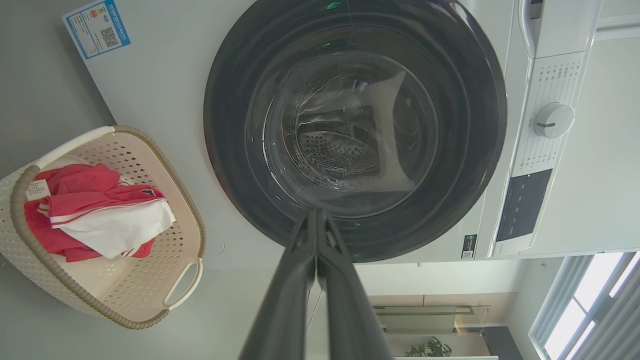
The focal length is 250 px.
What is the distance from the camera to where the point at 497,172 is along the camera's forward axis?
0.353m

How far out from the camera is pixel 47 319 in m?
0.341

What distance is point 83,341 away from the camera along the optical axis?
0.386 meters

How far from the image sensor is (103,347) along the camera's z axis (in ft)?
1.375
